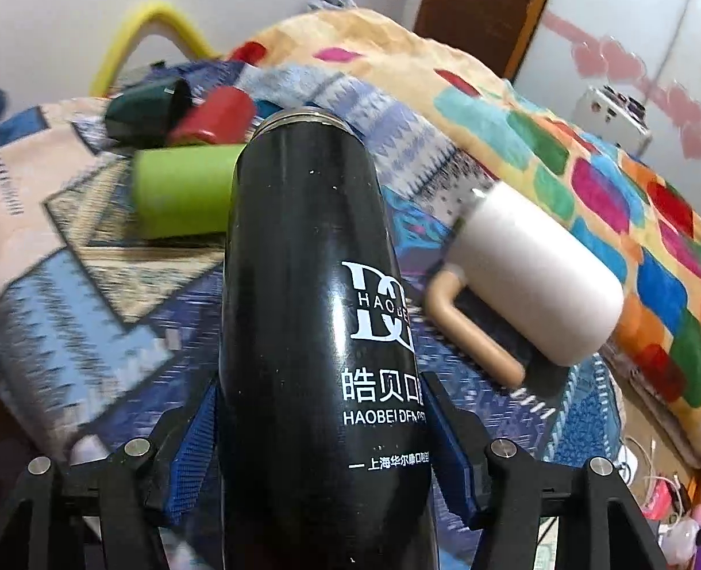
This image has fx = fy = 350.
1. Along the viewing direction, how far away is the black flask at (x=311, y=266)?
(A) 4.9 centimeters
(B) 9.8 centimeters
(B)
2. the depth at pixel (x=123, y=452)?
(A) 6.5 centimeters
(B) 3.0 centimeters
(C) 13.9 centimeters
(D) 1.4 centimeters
(A)
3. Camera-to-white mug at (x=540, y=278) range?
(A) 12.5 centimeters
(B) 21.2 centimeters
(B)
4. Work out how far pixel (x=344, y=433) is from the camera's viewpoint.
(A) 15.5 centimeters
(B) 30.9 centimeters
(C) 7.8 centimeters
(C)
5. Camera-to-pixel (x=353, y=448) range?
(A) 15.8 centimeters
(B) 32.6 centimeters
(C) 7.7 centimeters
(C)
